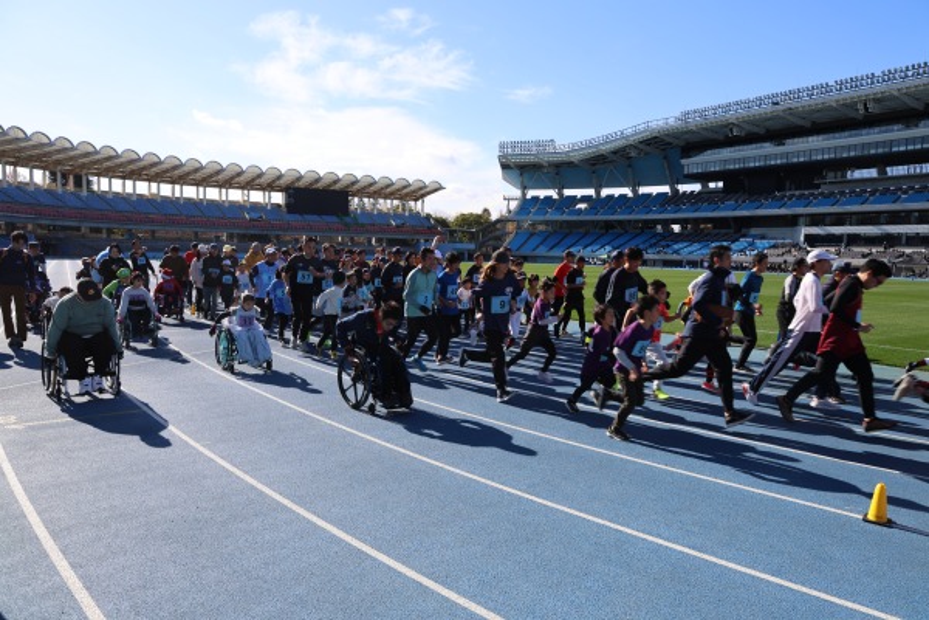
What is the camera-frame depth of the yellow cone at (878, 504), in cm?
469.9
